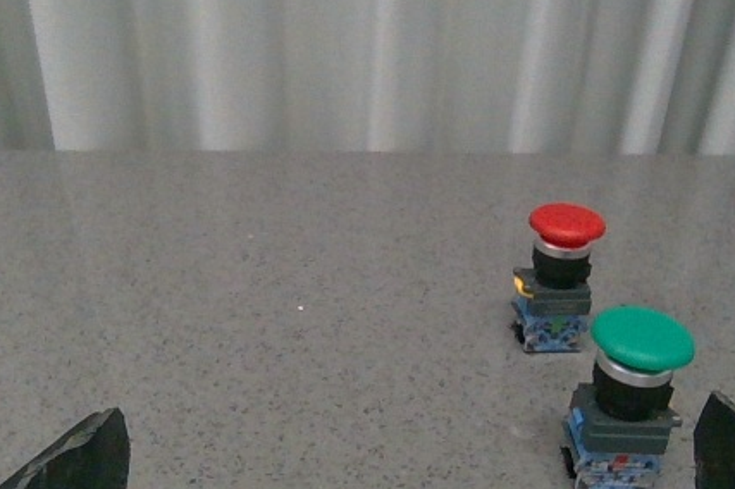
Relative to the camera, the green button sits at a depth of 25.3 cm.
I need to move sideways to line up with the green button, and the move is 10.1 cm right.
